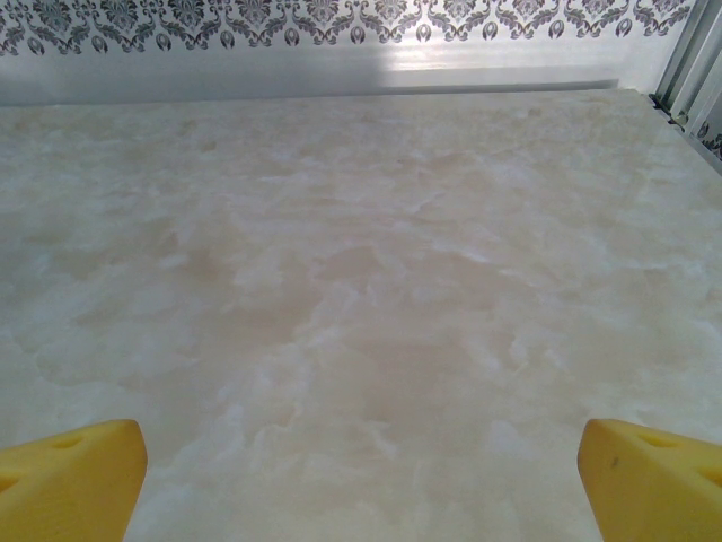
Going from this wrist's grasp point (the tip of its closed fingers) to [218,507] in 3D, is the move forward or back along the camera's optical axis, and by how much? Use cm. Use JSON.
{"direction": "forward", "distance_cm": 7.2}

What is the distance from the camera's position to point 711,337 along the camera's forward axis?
212mm

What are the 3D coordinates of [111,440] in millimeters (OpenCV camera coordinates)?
(-47, 31, 82)

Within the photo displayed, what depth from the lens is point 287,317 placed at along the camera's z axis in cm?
22.8

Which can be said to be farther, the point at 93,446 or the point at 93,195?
the point at 93,195

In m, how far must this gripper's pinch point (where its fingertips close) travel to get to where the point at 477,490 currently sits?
0.10

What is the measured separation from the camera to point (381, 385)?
7.85 inches

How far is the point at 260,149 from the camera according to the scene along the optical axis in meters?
0.34

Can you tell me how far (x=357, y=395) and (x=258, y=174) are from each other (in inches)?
7.54

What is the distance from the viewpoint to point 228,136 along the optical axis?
362 mm

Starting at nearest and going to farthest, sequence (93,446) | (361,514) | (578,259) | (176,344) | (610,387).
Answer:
(93,446) < (361,514) < (610,387) < (176,344) < (578,259)

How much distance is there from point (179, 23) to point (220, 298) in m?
0.29

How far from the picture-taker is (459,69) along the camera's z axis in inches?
16.40

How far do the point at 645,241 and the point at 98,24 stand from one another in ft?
1.54

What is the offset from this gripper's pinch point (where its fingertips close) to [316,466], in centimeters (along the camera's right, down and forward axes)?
(-1.8, 4.0, 8.2)

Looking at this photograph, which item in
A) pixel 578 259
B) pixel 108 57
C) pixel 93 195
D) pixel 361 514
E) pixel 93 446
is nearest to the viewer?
pixel 93 446

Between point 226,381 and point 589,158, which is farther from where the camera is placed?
point 589,158

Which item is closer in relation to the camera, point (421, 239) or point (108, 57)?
point (421, 239)

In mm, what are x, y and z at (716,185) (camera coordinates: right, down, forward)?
(241, -61, 297)

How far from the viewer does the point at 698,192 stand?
0.29 meters

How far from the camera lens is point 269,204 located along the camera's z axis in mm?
296

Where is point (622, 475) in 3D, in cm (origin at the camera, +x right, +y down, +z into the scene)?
(4.8, 3.7, 8.0)

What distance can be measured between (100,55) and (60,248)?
240 millimetres

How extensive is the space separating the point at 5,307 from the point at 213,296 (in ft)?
0.37

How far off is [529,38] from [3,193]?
1.461ft

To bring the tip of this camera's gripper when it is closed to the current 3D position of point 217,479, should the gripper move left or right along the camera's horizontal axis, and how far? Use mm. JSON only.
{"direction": "left", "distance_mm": 57}

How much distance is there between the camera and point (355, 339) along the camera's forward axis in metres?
0.22
